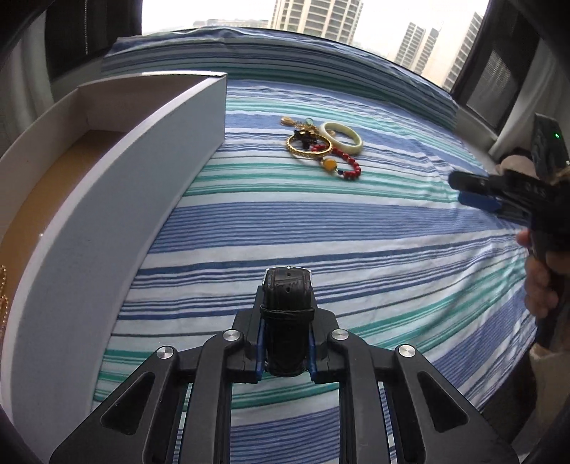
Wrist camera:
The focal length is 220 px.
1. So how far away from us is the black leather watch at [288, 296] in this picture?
83 millimetres.
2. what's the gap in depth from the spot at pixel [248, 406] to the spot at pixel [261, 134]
Estimated 177 millimetres.
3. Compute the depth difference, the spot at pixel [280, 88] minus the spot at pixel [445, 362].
by 268 millimetres
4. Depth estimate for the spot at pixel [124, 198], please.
That's 124 millimetres.
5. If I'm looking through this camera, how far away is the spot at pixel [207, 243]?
It's roughly 193 millimetres from the lens.
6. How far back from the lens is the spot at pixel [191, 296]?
Its depth is about 165 millimetres.
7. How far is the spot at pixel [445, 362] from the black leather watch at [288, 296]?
My estimate is 223 millimetres.
